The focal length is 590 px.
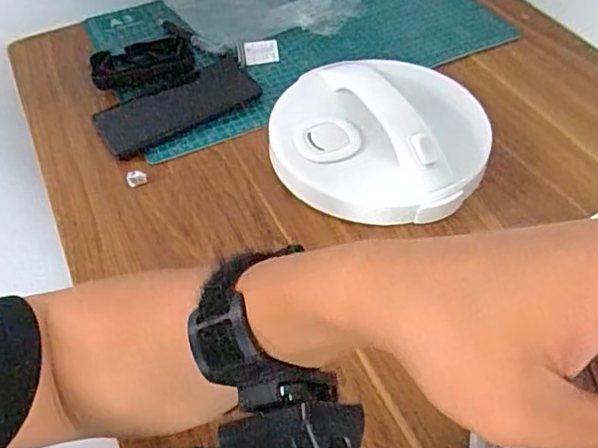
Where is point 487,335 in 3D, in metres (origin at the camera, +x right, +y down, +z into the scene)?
(0.054, 0.032, 0.169)

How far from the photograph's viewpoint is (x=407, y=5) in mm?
691

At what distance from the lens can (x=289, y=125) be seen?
54.3cm

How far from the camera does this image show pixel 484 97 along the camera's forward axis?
0.614 metres

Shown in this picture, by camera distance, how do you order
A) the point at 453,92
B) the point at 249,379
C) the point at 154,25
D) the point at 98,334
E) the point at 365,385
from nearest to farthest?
1. the point at 249,379
2. the point at 98,334
3. the point at 365,385
4. the point at 453,92
5. the point at 154,25

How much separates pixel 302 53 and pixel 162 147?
0.667ft

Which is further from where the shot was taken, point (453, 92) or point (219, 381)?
point (453, 92)

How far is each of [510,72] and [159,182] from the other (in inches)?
15.60

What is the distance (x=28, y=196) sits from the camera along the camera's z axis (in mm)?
931

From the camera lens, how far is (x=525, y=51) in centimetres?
66.2

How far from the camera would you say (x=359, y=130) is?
1.731 feet

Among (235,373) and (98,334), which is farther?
(98,334)

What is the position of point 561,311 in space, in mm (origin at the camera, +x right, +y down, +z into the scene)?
(72, 24, 162)

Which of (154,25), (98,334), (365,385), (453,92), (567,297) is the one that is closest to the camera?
(567,297)

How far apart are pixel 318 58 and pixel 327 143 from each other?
0.592 ft

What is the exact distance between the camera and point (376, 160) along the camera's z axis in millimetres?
504

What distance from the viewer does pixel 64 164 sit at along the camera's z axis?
0.573 metres

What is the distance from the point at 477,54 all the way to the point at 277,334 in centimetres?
52.0

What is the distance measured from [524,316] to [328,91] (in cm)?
42.3

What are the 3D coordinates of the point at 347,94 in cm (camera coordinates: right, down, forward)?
(4.6, -12.2, 55.2)

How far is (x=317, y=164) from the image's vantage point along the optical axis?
521 mm

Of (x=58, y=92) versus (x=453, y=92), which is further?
(x=58, y=92)

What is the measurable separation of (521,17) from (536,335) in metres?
0.635
